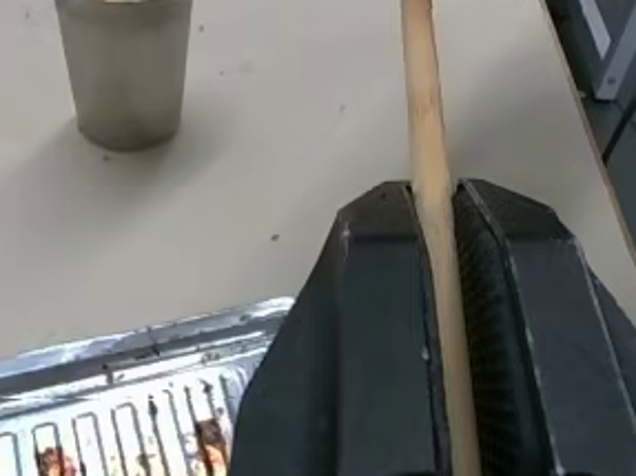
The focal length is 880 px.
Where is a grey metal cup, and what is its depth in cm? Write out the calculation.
Pixel: (120, 54)
Endpoints: (63, 39), (189, 31)
Span in the image = √((189 − 63)² + (39 − 31)²) = 126 px
Actual span ≈ 5.1 cm
Depth = focal length × actual span ÷ span in the image = 880 × 5.1 ÷ 126 = 35.6 cm
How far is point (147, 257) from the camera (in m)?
0.339
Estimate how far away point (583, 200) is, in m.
0.393
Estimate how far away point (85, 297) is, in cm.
32.0
